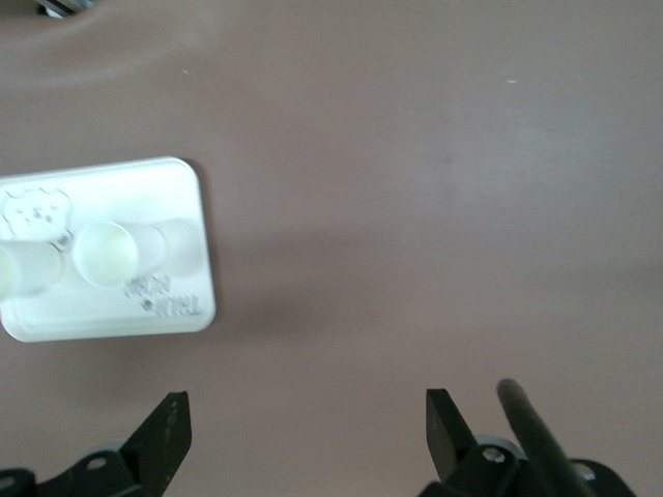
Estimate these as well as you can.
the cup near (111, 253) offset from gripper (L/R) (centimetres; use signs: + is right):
-24.1
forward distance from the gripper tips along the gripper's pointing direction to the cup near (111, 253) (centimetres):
29.9
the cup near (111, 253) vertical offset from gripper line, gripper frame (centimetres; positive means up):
2.2
